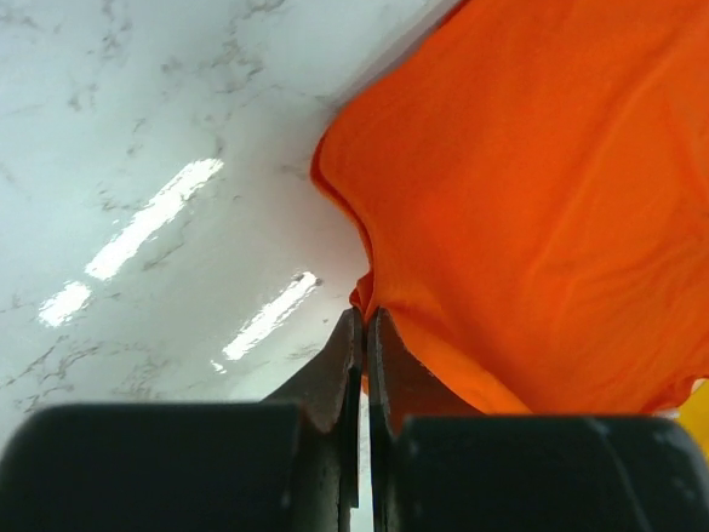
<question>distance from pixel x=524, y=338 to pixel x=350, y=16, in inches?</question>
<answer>The segment joining pixel x=524, y=338 and pixel x=350, y=16 has a length of 10.5 in.</answer>
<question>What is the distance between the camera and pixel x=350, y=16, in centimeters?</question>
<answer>From the viewpoint of this photo, pixel x=350, y=16 is 19.0 cm away.</answer>
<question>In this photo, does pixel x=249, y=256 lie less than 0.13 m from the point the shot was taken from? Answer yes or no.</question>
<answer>No</answer>
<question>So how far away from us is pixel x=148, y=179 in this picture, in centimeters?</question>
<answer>The distance from the camera to pixel x=148, y=179 is 18.9 cm.</answer>
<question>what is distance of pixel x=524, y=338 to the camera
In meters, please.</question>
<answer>The range from the camera to pixel x=524, y=338 is 0.360 m.</answer>
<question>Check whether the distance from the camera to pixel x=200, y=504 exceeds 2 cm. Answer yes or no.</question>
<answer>Yes</answer>
